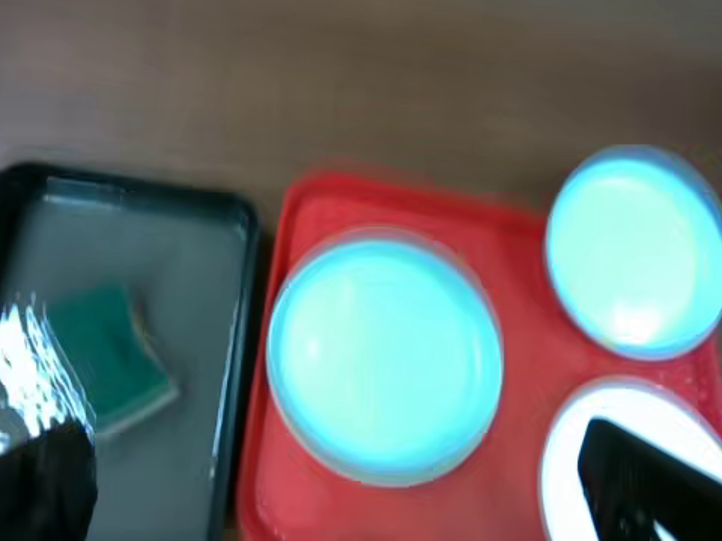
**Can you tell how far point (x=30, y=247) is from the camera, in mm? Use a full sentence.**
From the lens, point (x=30, y=247) is about 346 millimeters away.

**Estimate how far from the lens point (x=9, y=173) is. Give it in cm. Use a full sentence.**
Measured from the camera, point (x=9, y=173) is 34.0 centimeters away.

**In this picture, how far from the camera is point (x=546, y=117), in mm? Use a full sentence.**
Point (x=546, y=117) sits 522 millimeters from the camera.

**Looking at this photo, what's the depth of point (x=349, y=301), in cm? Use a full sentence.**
Seen from the camera, point (x=349, y=301) lies at a depth of 39.7 centimeters.

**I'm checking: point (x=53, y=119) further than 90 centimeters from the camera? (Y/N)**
N

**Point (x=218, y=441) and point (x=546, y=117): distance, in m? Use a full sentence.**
Taking depth into account, point (x=218, y=441) and point (x=546, y=117) are 0.447 meters apart.

